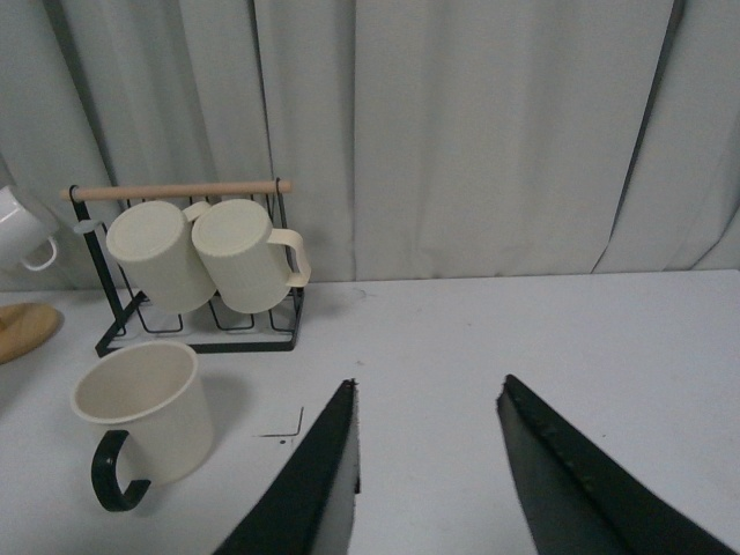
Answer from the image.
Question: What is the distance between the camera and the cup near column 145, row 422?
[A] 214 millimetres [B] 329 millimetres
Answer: [B] 329 millimetres

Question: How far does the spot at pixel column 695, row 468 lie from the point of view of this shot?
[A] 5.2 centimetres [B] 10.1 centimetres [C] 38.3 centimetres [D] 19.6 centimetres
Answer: [C] 38.3 centimetres

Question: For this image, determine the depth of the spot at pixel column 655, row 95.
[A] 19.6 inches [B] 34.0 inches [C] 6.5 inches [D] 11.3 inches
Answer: [A] 19.6 inches

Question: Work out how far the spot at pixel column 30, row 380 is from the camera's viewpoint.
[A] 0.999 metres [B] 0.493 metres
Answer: [B] 0.493 metres

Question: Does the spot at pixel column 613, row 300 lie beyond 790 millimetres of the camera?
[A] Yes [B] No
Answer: [B] No

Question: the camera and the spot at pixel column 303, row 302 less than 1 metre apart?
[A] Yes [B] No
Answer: [A] Yes

